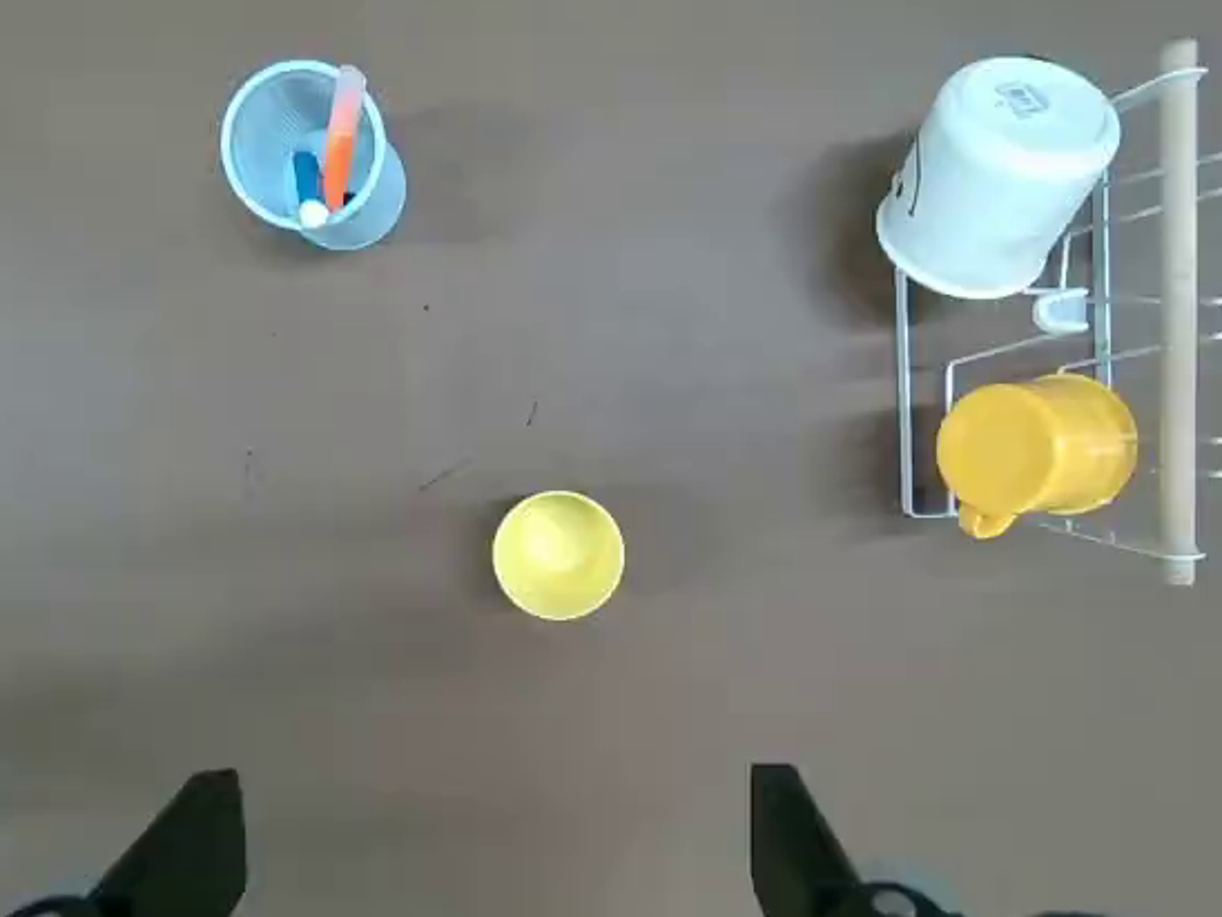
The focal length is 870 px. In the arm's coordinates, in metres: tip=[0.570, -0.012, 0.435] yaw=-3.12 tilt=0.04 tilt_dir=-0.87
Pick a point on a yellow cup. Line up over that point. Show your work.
Yellow cup: pixel (558, 554)
Spot straight below the gripper: (556, 503)
Offset right in the picture: about 0.001 m
Offset up in the picture: about -0.035 m
Picture right, in the arm's axes = (cos(yaw), sin(yaw)) = (cos(-3.12), sin(-3.12)) = (-1.000, -0.022)
Picture up, in the arm's axes = (-sin(yaw), cos(yaw)) = (0.022, -1.000)
Move = offset right * picture right + offset up * picture up = 0.001 * (-1.000, -0.022) + (-0.035) * (0.022, -1.000) = (-0.002, 0.035) m
Target = tip + move = (0.570, -0.012) + (-0.002, 0.035) = (0.568, 0.023) m
Distance to move = sqrt((-0.002)^2 + 0.035^2) = 0.035 m
Lined up before the move (within 0.02 m)? 0.035 >= 0.02, so no
